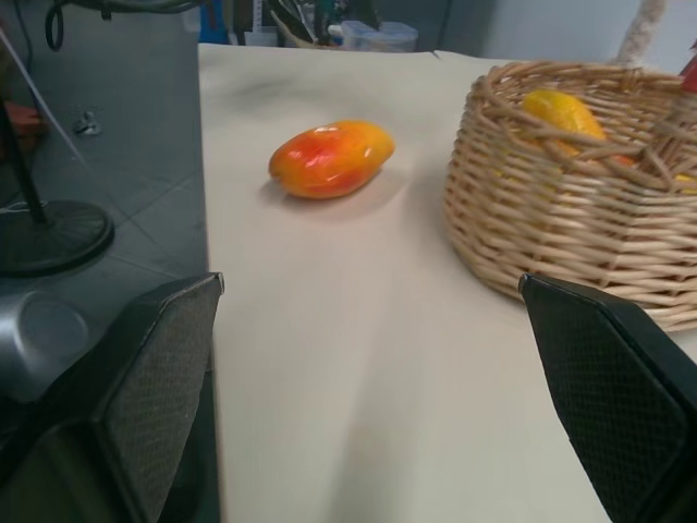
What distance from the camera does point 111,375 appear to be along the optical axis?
0.058 metres

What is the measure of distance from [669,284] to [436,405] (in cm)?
13.4

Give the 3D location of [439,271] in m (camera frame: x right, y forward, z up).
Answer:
(0.063, 0.282, -0.007)

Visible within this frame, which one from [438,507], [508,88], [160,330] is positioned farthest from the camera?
[508,88]

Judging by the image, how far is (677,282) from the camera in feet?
0.704

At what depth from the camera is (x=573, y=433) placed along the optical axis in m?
0.079

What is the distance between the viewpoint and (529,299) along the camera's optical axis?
9.9cm

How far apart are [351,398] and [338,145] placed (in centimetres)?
17.9

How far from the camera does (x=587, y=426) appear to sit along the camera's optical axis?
74mm

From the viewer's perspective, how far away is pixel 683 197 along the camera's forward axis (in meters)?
0.190

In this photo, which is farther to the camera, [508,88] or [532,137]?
[508,88]

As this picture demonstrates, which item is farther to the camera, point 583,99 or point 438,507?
point 583,99

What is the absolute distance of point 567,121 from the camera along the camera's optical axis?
276mm

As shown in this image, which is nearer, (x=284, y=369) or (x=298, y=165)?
(x=284, y=369)

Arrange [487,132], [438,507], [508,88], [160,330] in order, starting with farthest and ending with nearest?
[508,88] → [487,132] → [438,507] → [160,330]

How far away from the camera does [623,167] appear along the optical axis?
0.192 meters

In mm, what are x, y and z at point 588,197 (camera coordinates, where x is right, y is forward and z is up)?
(118, 204, 30)

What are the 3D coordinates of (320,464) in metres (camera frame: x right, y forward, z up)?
(-0.009, 0.177, -0.084)

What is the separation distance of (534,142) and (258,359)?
175mm

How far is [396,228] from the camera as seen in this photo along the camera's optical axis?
12.65 inches

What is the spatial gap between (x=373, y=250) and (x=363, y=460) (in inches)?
5.89

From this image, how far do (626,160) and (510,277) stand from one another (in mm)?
86

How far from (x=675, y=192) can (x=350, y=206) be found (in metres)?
0.207
